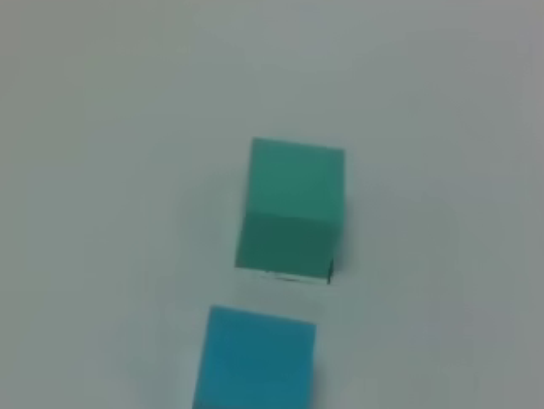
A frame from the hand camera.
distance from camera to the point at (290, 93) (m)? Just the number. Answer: 0.521
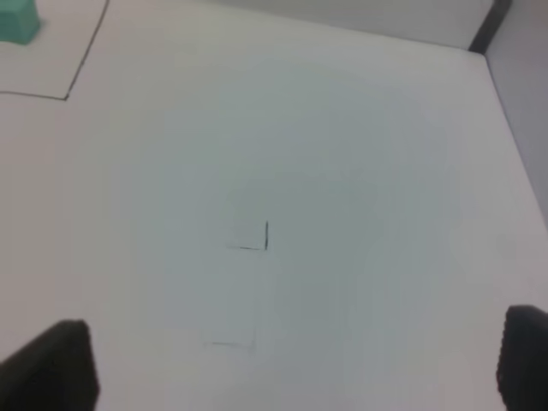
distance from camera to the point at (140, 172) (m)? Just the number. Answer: 0.475
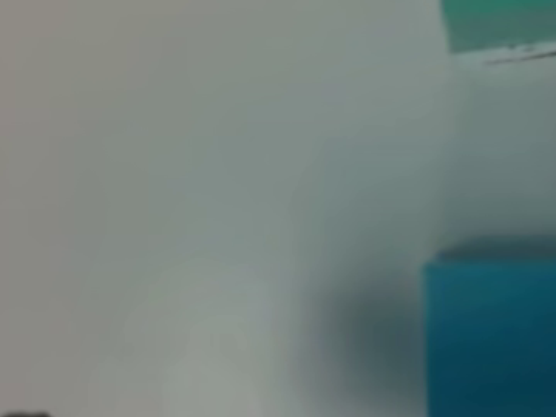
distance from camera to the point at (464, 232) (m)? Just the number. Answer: 0.211
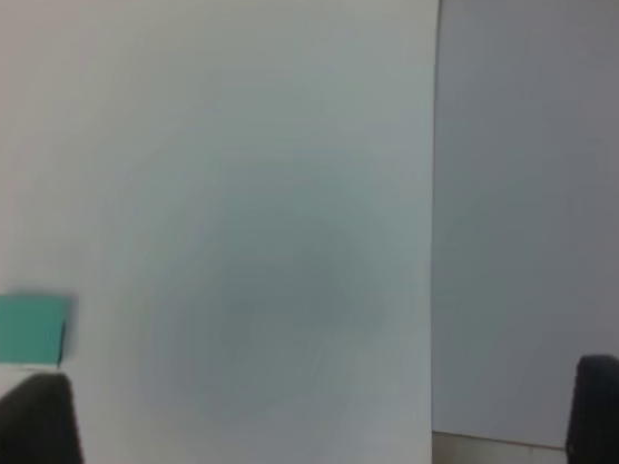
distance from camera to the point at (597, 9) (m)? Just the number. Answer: 0.474
